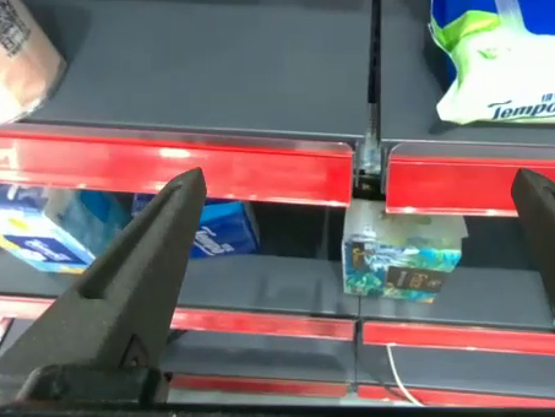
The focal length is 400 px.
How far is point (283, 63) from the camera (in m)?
0.294
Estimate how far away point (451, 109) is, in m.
0.238
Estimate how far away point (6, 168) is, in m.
0.278
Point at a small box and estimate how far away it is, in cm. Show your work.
Position in the image: (402, 247)
Edge pixels: (343, 245), (460, 259)
Size in the image = √((460 - 343)² + (259 - 245)²) = 118 px
Real size ≈ 13.9 cm
Distance from the camera = focal length × real size / size in the image = 400 × 13.9 / 118 = 47.1 cm
